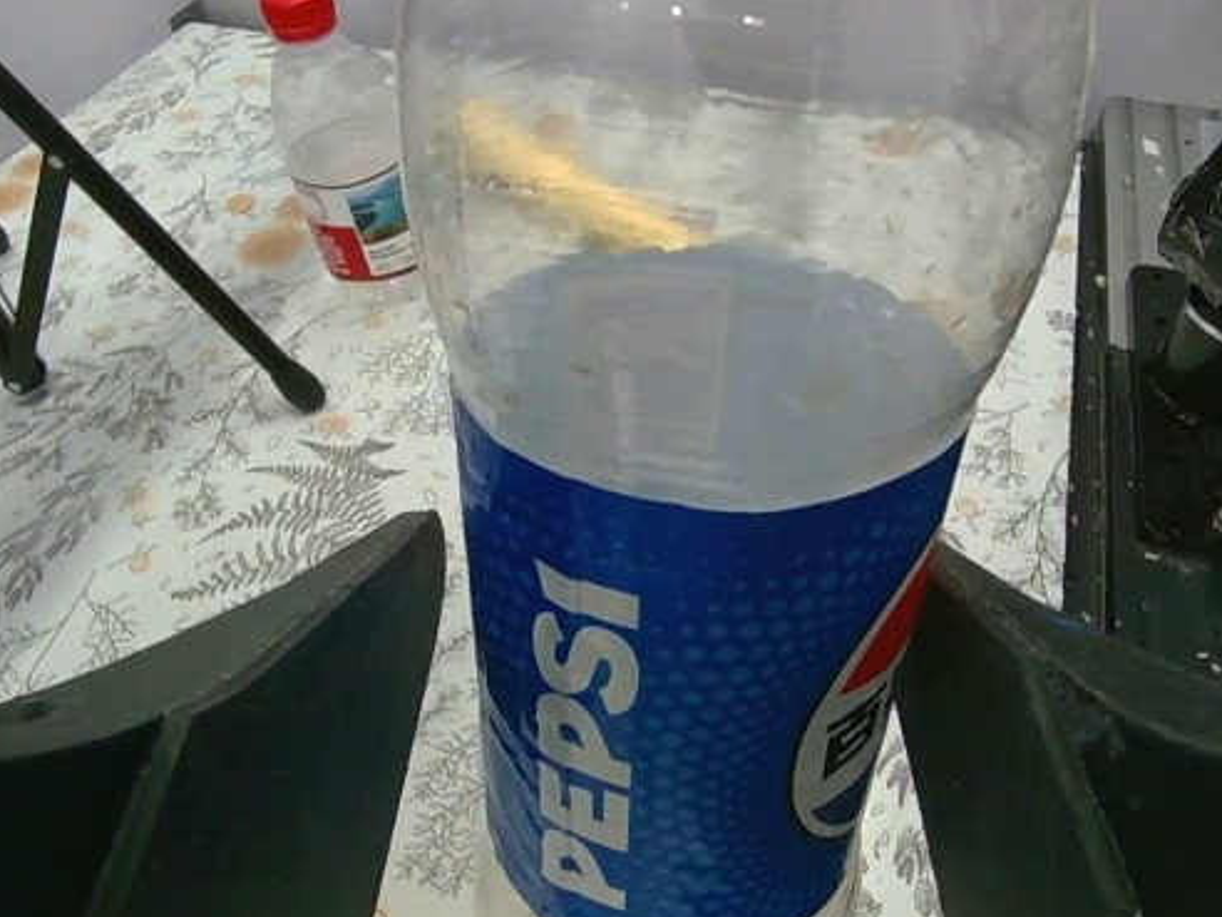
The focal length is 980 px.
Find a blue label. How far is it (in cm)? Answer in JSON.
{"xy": [691, 662], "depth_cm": 9.7}
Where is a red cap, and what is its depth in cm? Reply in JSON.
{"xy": [299, 3], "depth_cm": 43.0}
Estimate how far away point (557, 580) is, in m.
0.10
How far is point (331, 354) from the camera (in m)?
0.53
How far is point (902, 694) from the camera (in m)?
0.14
